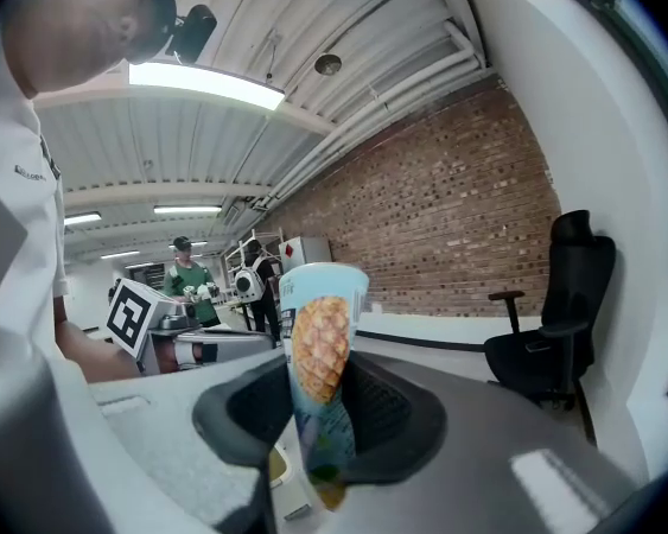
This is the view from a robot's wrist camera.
The surface at x=154, y=255 — depth (centimeters)?
395 cm
Depth estimate for the surface at x=274, y=180, please. Answer in centimeters.
312 cm
At what distance from the camera does the surface at x=452, y=148 appear (centimeters)?
132 cm
How far is the surface at x=345, y=131 from where the picture was taken (centimeters)?
165 cm
Which has the larger distance to the camera, the surface at x=323, y=215 or the surface at x=465, y=267?
the surface at x=323, y=215
From where this photo was taken, how far away is the surface at x=477, y=271 (centimeters)?
138 cm
